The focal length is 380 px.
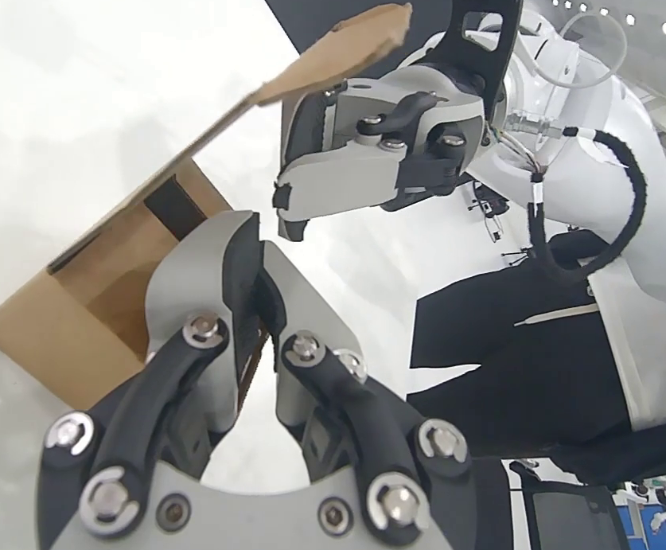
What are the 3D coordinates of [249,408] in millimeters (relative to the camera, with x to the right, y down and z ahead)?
(-54, 88, 250)

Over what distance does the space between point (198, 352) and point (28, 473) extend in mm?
128

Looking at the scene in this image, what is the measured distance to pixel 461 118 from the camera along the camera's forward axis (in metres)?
0.175

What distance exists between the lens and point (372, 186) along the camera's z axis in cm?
14.6

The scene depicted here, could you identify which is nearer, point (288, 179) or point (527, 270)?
point (288, 179)

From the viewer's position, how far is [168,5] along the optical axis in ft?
0.963

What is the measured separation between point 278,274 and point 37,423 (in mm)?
131

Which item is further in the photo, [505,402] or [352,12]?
[352,12]

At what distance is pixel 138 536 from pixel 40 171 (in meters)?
0.193

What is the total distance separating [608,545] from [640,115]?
1.554 meters

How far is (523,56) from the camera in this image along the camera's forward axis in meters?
0.242

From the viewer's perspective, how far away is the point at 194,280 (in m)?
0.091

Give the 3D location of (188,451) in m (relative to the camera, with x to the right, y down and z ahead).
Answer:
(-0.030, 0.037, 0.078)

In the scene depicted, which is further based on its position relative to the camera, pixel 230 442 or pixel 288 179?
pixel 230 442

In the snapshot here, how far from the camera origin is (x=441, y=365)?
0.956 meters

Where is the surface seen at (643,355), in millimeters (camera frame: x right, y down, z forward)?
(479, 124, 672)

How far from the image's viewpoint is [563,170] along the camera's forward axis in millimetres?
290

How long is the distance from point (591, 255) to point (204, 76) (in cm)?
75.5

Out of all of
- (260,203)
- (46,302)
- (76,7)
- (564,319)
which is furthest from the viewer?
(564,319)

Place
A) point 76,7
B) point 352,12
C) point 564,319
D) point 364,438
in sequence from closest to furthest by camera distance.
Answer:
point 364,438, point 76,7, point 564,319, point 352,12

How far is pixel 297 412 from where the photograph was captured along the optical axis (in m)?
0.089

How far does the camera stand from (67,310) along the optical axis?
12.4cm

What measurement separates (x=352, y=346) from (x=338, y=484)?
35 millimetres
